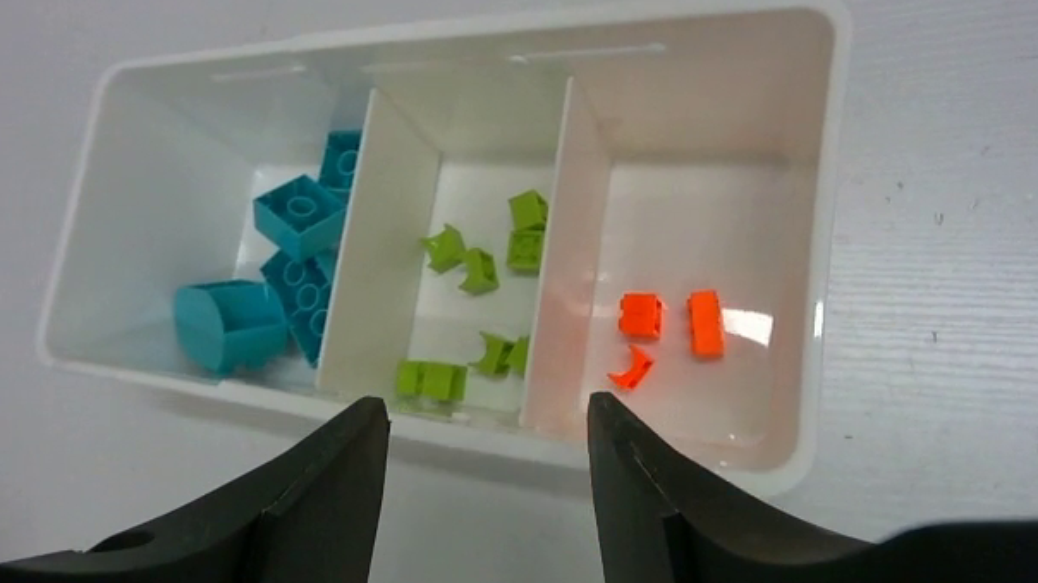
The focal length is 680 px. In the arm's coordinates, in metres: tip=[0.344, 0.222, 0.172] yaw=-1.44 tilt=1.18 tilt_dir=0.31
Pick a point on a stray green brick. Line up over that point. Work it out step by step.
Stray green brick: at (482, 281)
Spot straight below the gripper: (564, 431)
Offset right in the image ≈ -0.060 m
Offset up in the image ≈ 0.075 m
Image right, in the arm's axes = (cos(yaw), sin(yaw)) = (cos(-1.44), sin(-1.44)) = (0.130, -0.991)
Image up, in the arm's axes = (-sin(yaw), cos(yaw)) = (0.991, 0.130)
Move = offset right × image right + offset up × image up = -0.060 × (0.130, -0.991) + 0.075 × (0.991, 0.130) = (0.067, 0.069) m
New position = tip + move = (0.344, 0.222) + (0.067, 0.069) = (0.411, 0.291) m
Length of the move = √(0.067² + 0.069²) = 0.096 m
Lined up already (within 0.02 m)? 0.096 ≥ 0.02, so no
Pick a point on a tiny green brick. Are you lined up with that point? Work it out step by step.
Tiny green brick: at (528, 243)
Spot straight below the gripper: (564, 431)
Offset right in the image ≈ -0.038 m
Offset up in the image ≈ 0.090 m
Image right, in the arm's axes = (cos(yaw), sin(yaw)) = (cos(-1.44), sin(-1.44)) = (0.130, -0.991)
Image up, in the arm's axes = (-sin(yaw), cos(yaw)) = (0.991, 0.130)
Move = offset right × image right + offset up × image up = -0.038 × (0.130, -0.991) + 0.090 × (0.991, 0.130) = (0.084, 0.049) m
New position = tip + move = (0.344, 0.222) + (0.084, 0.049) = (0.428, 0.271) m
Length of the move = √(0.084² + 0.049²) = 0.097 m
Lined up (within 0.02 m)? 0.097 ≥ 0.02, so no
